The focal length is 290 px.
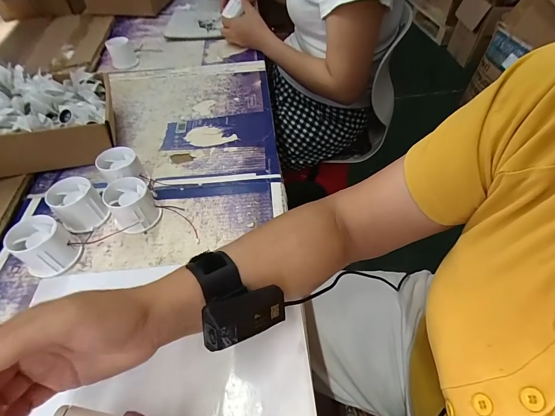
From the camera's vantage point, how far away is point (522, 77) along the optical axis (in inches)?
7.72

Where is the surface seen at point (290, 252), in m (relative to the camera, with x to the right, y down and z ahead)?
(0.013, 0.043, 0.285)

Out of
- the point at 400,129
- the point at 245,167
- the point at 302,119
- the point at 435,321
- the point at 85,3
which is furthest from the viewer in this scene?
the point at 400,129

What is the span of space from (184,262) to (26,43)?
0.985 meters

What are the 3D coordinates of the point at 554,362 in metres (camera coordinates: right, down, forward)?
(0.165, 0.092, 0.175)

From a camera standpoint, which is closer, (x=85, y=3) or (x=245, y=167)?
(x=245, y=167)

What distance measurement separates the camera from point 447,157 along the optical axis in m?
0.229

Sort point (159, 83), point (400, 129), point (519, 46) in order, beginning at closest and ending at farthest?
point (159, 83) → point (519, 46) → point (400, 129)

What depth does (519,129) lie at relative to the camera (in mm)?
185

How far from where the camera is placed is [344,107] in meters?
0.726

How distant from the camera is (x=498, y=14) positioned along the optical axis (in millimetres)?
1890

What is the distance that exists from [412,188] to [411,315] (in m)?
0.247

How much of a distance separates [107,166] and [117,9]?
28.67 inches

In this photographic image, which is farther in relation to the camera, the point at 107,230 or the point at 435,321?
the point at 107,230

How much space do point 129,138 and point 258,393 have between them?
1.491 feet

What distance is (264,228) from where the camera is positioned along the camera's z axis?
29.6 centimetres

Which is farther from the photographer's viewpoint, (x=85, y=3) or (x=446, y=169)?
(x=85, y=3)

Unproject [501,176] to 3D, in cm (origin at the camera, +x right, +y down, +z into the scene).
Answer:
(14.7, -2.1, 19.3)

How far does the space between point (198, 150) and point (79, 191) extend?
17.7 centimetres

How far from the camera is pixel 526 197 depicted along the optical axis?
18.5cm

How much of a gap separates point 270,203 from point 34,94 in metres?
0.393

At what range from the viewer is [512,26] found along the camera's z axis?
125.5 centimetres

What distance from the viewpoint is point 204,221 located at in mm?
390
